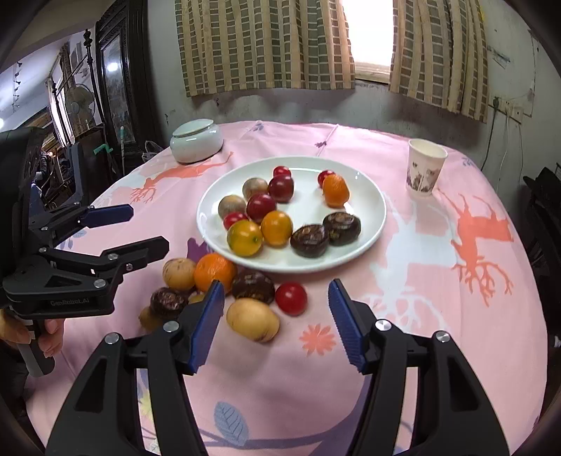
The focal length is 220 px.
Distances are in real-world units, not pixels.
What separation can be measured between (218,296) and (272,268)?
88 mm

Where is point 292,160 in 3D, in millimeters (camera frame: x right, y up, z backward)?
(27, 125, -378)

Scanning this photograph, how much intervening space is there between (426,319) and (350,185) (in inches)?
9.04

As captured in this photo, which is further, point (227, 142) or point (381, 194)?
point (227, 142)

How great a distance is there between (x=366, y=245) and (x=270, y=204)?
0.12 metres

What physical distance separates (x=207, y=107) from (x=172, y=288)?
4.107 feet

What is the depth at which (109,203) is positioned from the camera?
0.39m

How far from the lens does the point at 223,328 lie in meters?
0.19

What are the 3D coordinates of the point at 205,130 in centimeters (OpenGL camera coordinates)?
(-17.2, 23.7, -45.9)

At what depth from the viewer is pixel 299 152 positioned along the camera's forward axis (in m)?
0.45

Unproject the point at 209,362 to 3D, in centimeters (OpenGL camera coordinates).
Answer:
(-6.4, -12.4, -16.6)

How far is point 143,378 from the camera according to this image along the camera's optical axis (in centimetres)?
14.7

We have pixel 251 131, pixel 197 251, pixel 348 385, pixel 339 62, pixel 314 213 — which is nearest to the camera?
pixel 348 385

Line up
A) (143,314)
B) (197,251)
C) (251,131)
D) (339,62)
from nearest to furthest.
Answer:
(143,314) → (197,251) → (251,131) → (339,62)

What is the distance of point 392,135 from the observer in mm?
490

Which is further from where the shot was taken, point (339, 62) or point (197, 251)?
point (339, 62)

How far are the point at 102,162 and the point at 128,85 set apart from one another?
2.416ft

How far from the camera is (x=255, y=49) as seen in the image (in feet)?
2.37

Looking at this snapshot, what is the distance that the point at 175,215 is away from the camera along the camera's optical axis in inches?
13.06

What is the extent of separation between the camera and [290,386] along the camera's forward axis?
0.483ft

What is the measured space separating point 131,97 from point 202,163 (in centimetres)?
114.0

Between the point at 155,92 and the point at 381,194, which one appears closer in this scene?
the point at 381,194

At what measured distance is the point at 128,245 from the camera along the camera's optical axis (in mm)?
122
